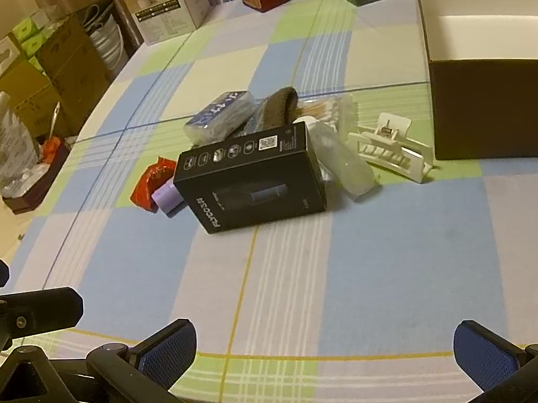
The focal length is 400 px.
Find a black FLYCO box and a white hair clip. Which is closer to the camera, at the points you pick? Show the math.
Black FLYCO box: pixel (253, 181), depth ≈ 33.8 cm
White hair clip: pixel (390, 149), depth ≈ 37.8 cm
Comparison: 33.8 < 37.8
Answer: black FLYCO box
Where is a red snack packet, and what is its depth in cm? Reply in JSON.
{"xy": [150, 182], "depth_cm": 43.0}
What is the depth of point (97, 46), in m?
1.333
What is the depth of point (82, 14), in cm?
128.2
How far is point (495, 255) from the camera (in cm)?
31.1
